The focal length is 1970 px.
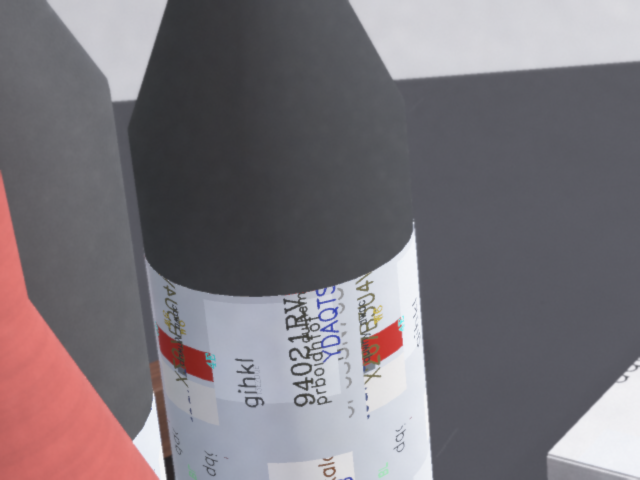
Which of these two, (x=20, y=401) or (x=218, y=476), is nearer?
(x=20, y=401)

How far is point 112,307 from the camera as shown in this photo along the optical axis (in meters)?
0.43

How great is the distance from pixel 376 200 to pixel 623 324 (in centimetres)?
30.0

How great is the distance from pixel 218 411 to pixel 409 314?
0.194 feet

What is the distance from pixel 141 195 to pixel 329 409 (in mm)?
77

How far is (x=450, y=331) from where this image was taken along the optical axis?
803mm

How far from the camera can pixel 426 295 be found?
2.734 ft

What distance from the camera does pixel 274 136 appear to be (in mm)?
502

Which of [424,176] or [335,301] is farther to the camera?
[424,176]

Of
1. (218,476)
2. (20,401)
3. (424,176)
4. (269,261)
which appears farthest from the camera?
(424,176)

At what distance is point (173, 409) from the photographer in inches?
21.91

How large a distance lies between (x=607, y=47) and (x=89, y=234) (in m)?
0.71

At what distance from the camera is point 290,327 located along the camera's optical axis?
20.53 inches

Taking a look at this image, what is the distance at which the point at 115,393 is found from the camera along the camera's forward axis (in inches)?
17.25

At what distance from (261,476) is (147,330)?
290mm

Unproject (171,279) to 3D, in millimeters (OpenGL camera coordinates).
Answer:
(-40, -11, -530)

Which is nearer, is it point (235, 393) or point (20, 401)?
point (20, 401)

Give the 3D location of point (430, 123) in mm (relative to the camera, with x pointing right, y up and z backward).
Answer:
(56, 59, -1002)

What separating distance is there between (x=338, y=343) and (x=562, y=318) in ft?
0.96

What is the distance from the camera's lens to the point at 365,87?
514mm

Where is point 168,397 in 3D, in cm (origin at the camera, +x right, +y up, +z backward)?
(-4.3, -4.5, -55.8)

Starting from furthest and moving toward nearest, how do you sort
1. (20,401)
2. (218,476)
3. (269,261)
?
(218,476) → (269,261) → (20,401)

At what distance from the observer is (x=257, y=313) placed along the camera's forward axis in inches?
20.47
